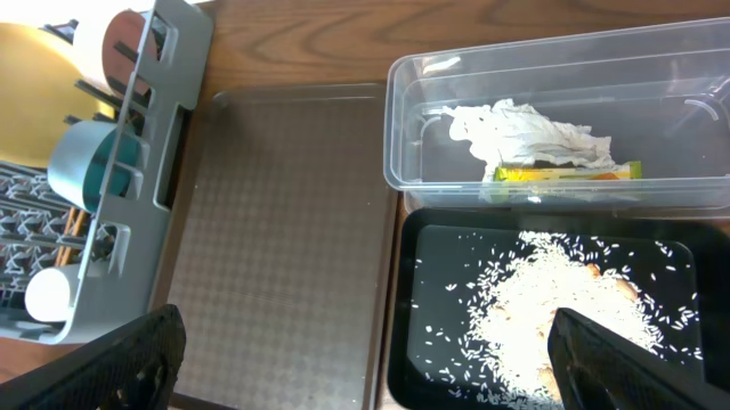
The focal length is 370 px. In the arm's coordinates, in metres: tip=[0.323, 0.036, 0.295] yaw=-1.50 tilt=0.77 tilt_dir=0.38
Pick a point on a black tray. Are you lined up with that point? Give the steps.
Black tray: pixel (698, 243)
Going straight down, the gripper lands at: (449, 322)
Offset right in the picture ≈ 0.220 m
Offset up in the picture ≈ 0.068 m
Picture right, in the arm's axes = (cos(yaw), sin(yaw)) = (cos(-1.50), sin(-1.50)) = (0.071, -0.997)
Picture up, in the arm's axes = (-sin(yaw), cos(yaw)) = (0.997, 0.071)
Move = offset right * picture right + offset up * picture up = 0.220 * (0.071, -0.997) + 0.068 * (0.997, 0.071) = (0.083, -0.215) m
New position = tip + move = (0.323, 0.036) + (0.083, -0.215) = (0.406, -0.179) m
Length of the move = sqrt(0.083^2 + (-0.215)^2) = 0.230 m
Lined up (within 0.02 m)? 0.230 >= 0.02, so no
